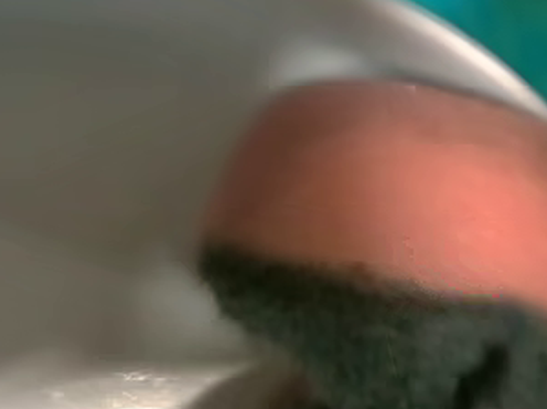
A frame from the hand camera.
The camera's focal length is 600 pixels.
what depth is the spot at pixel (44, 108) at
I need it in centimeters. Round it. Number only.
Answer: 8
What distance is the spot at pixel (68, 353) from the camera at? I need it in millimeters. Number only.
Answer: 99
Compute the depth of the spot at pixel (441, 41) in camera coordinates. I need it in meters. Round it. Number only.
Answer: 0.09
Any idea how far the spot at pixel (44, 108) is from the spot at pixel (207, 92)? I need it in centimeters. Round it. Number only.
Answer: 2
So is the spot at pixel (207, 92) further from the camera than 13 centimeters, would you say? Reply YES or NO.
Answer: NO.
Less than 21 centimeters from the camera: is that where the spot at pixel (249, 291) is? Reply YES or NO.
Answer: YES.
